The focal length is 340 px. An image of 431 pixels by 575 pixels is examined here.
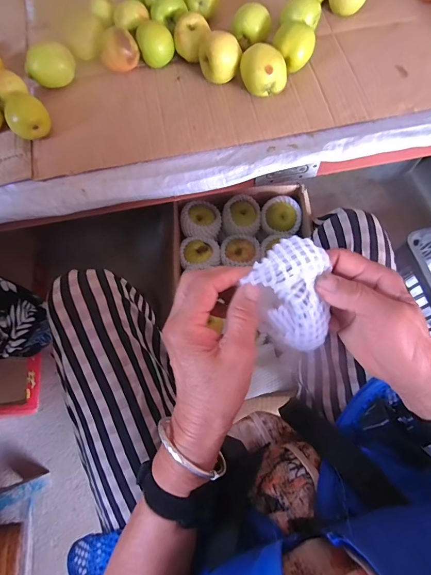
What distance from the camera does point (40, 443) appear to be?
0.780 meters

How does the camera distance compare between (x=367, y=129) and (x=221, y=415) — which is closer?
(x=221, y=415)

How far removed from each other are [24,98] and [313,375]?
55.9cm

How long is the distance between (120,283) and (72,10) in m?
0.593

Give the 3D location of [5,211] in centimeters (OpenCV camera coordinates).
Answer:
(-30.1, -10.9, 48.3)

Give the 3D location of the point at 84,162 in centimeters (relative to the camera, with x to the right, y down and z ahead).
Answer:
(-19.9, -19.0, 50.9)

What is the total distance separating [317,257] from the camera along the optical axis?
26.6cm

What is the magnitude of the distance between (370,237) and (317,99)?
26.7 cm

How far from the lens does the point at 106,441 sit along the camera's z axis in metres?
0.352

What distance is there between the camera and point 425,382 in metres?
0.257

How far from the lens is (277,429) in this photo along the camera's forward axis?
40.4 centimetres

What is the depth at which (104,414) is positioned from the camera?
1.168 ft

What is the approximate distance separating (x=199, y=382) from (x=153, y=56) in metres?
0.549

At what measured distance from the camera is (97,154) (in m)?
0.511

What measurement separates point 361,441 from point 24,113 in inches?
23.78

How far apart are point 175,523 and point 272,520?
9.0cm

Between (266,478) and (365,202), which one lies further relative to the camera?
(365,202)

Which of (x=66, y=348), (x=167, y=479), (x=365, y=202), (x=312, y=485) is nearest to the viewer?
(x=167, y=479)

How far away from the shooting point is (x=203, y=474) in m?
0.256

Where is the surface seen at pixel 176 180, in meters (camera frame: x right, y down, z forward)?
(-0.057, -0.156, 0.489)

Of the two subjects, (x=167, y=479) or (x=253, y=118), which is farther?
(x=253, y=118)

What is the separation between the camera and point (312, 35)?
20.08 inches

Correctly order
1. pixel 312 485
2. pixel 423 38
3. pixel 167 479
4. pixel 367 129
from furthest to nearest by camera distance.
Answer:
pixel 423 38, pixel 367 129, pixel 312 485, pixel 167 479
